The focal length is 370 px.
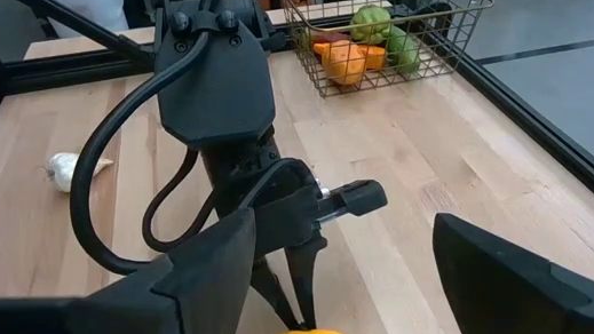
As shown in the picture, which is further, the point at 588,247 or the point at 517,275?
the point at 588,247

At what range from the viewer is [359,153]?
18.90 inches

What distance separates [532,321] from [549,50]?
2.900 m

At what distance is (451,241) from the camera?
0.093m

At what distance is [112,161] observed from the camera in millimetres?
487

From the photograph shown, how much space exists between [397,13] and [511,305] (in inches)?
29.74

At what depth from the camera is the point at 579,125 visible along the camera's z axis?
180.1 cm

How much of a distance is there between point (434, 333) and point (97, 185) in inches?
15.87

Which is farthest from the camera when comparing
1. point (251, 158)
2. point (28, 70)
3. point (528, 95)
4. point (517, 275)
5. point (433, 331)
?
point (528, 95)

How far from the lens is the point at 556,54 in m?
2.307

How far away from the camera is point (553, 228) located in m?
0.385

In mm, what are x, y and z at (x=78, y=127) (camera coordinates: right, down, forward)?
(-311, -57, 541)

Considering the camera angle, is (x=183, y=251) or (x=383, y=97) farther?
(x=383, y=97)

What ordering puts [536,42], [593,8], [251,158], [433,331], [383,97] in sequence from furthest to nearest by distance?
[593,8], [536,42], [383,97], [433,331], [251,158]

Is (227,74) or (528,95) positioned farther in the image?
(528,95)

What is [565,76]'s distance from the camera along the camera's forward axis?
2118 millimetres

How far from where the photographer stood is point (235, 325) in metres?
0.091

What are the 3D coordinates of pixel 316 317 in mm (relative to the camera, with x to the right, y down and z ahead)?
(18, 134, 333)

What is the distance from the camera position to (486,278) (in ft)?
0.255

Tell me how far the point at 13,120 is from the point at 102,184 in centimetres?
22.4

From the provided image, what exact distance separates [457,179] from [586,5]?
11.287 ft

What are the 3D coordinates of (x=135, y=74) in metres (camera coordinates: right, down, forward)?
(-0.271, -0.156, 0.635)

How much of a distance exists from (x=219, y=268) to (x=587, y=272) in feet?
1.354
